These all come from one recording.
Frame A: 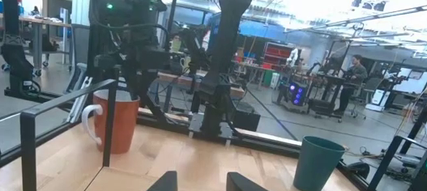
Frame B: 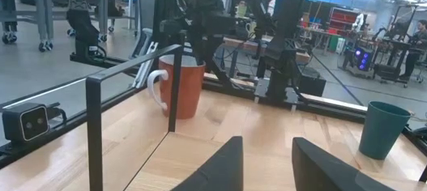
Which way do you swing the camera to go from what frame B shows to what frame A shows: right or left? right
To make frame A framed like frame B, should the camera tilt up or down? down
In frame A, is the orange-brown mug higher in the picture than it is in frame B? no
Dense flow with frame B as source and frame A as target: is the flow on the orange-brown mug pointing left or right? left
